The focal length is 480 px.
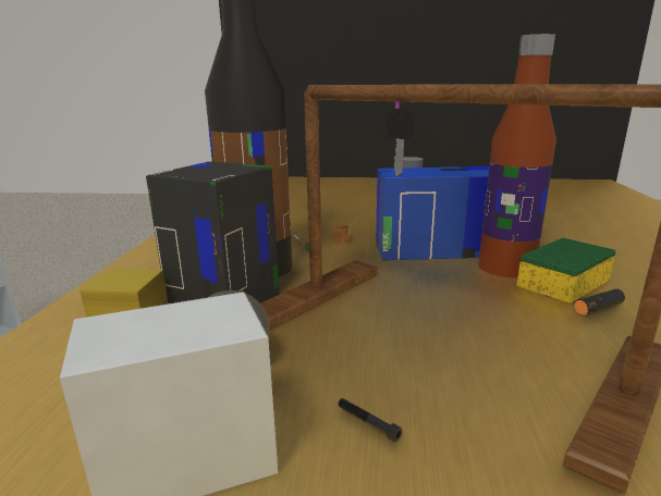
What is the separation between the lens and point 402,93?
338mm

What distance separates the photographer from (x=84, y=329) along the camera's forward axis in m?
0.230

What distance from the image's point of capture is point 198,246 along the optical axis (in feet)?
1.274

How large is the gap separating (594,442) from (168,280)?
1.108 feet

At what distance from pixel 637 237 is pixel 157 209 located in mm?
587

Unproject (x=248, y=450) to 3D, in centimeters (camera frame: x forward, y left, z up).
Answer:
(23.7, 4.1, -10.3)

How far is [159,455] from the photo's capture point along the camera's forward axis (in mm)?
219

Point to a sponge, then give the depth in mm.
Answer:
(565, 269), 431 mm

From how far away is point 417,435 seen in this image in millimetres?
274

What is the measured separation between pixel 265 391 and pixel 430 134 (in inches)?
33.45

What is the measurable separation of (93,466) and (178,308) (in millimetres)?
81

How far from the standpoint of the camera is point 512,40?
91.7 centimetres

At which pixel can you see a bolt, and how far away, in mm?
(372, 420), 278 mm

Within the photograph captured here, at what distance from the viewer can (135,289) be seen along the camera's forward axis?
368 millimetres

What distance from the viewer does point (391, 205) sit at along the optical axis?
1.740 ft

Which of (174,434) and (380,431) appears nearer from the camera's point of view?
(174,434)

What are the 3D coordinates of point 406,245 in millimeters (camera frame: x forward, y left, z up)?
(546, -88, 3)

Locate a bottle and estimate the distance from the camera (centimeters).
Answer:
[248, 94], 44.1 centimeters

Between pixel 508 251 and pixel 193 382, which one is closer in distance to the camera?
pixel 193 382
